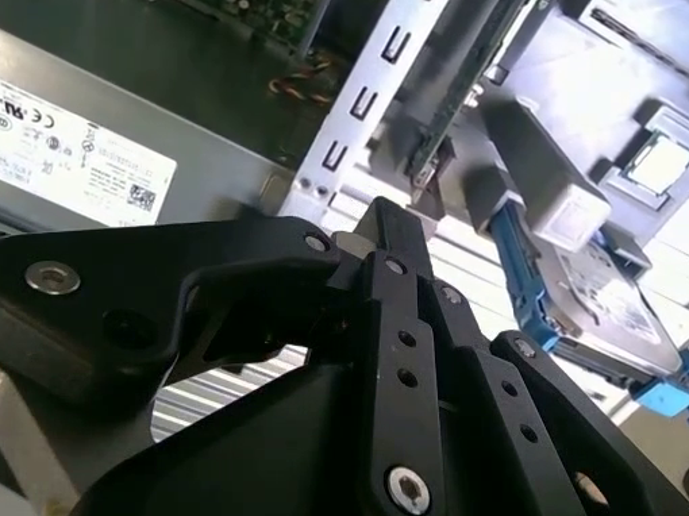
Which is closer: the graphics card at (495, 47), the surface at (139, 187)? Use a full sentence.
Looking at the graphics card at (495, 47) and the surface at (139, 187), the camera sits closer to the surface at (139, 187).
Estimate how far from the lens the surface at (515, 100) is. Use metres. Round it. Tell me briefly.
The surface at (515, 100) sits 0.34m from the camera.
Of the surface at (99, 253) and the surface at (646, 135), which has the smaller depth? Use a full sentence.
In the depth comparison of the surface at (99, 253) and the surface at (646, 135), the closer one is the surface at (99, 253).
camera distance: the surface at (33, 154) less than the surface at (149, 311)?
No.
Say how far the surface at (149, 311) is from the graphics card at (495, 47). Use metres. Round it. Use a full sentence.
The estimated distance from the graphics card at (495, 47) to the surface at (149, 311) is 0.23m.
What depth would a depth sensor at the camera report for the surface at (587, 418)? Use metres. Round it. Use a full sentence.
The range from the camera to the surface at (587, 418) is 0.10m.
